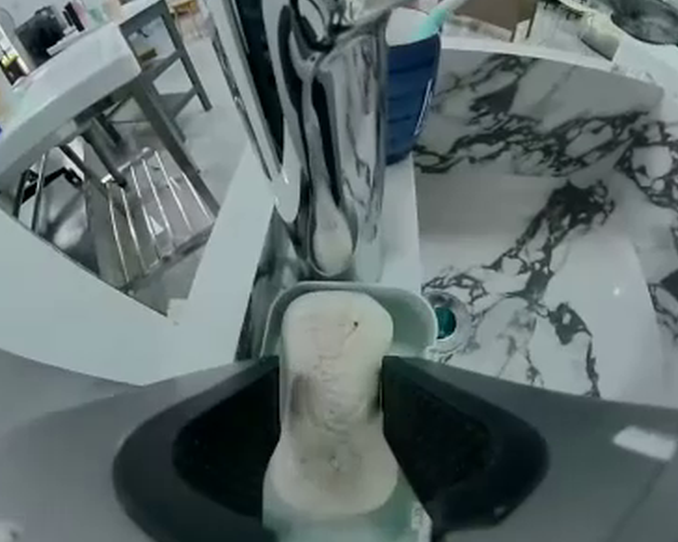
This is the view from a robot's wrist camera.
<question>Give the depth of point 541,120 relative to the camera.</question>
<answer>I'd say 9.5in.</answer>
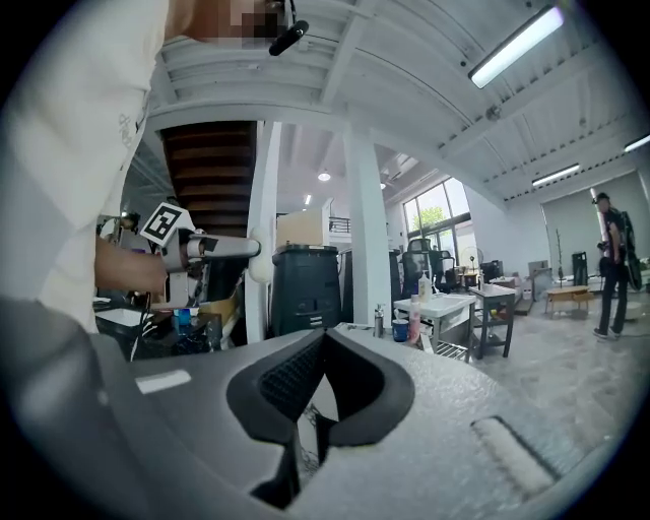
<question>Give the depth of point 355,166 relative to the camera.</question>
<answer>I'd say 46.8in.</answer>
